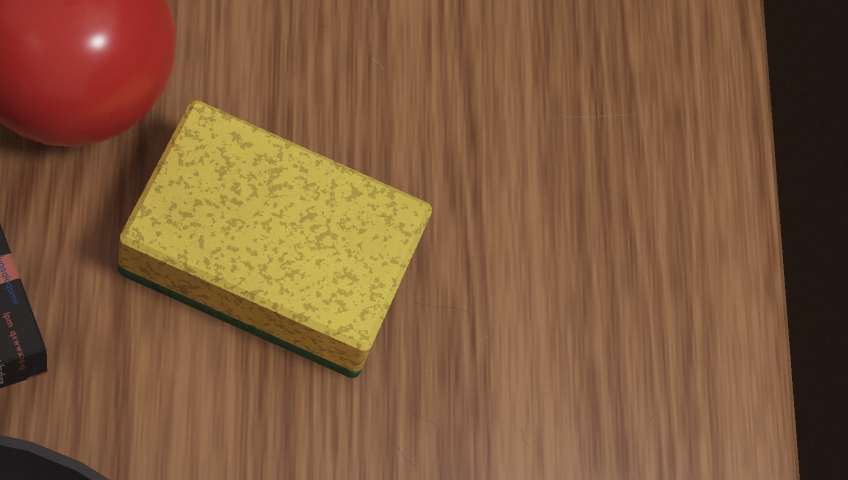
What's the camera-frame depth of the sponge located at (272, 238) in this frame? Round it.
approx. 63 cm
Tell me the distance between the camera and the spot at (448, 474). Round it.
approx. 64 cm
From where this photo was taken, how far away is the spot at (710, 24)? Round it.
approx. 72 cm
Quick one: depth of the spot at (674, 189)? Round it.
approx. 69 cm
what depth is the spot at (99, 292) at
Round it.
approx. 65 cm
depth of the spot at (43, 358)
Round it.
approx. 62 cm
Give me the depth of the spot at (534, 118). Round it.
approx. 70 cm
